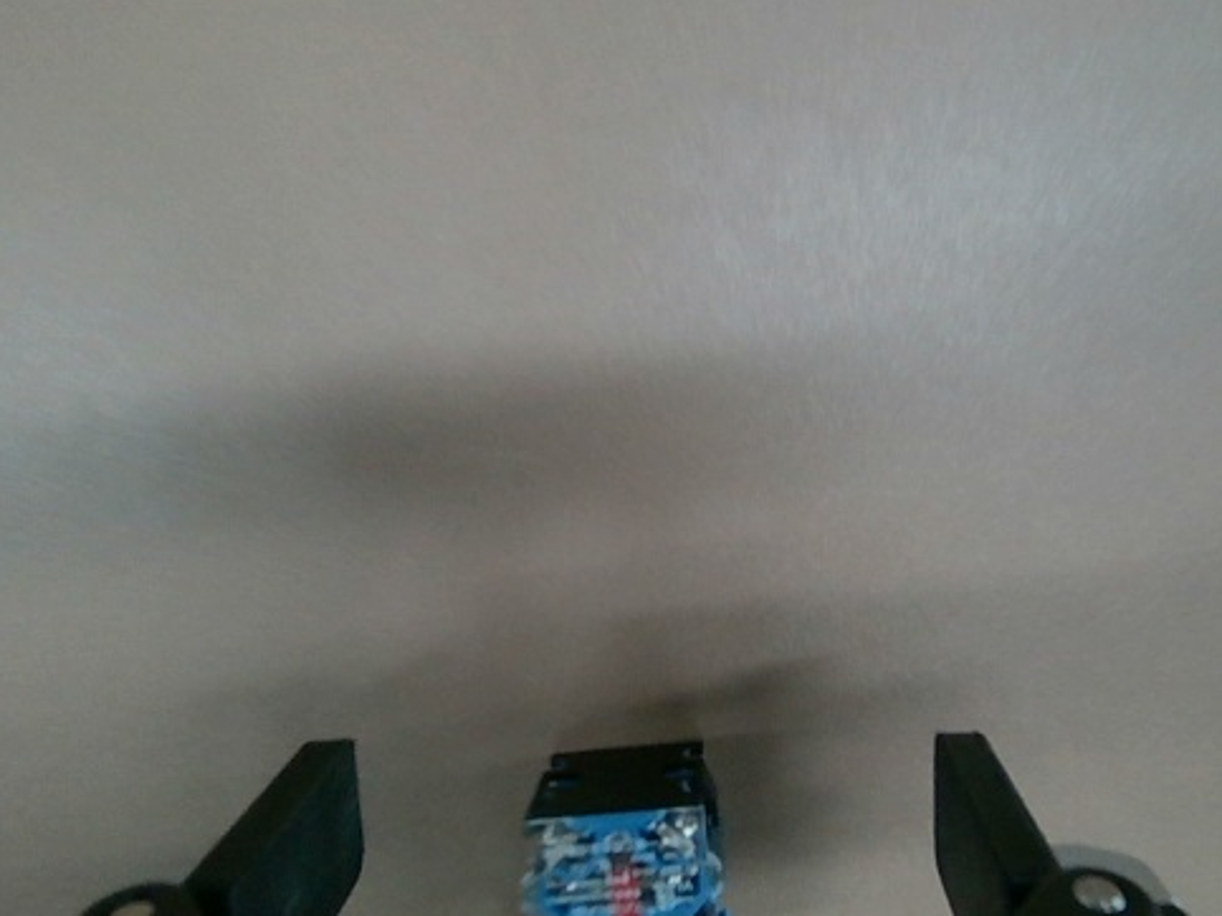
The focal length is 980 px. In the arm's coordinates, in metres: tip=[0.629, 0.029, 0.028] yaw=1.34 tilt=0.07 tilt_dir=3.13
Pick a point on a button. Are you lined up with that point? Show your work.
Button: pixel (623, 856)
Spot straight below the gripper: (660, 678)
Error right in the image ≈ -0.006 m
Error up in the image ≈ -0.024 m
Image right, in the arm's axes = (cos(yaw), sin(yaw)) = (cos(1.34), sin(1.34)) = (0.229, 0.973)
Image up, in the arm's axes = (-sin(yaw), cos(yaw)) = (-0.973, 0.229)
Move = error right × image right + error up × image up = -0.006 × (0.229, 0.973) + (-0.024) × (-0.973, 0.229) = (0.022, -0.011) m
Goal = tip + move = (0.629, 0.029) + (0.022, -0.011) = (0.651, 0.018) m
Distance to move = √(0.022² + (-0.011)²) = 0.025 m
Lined up (within 0.02 m)? 0.025 ≥ 0.02, so no
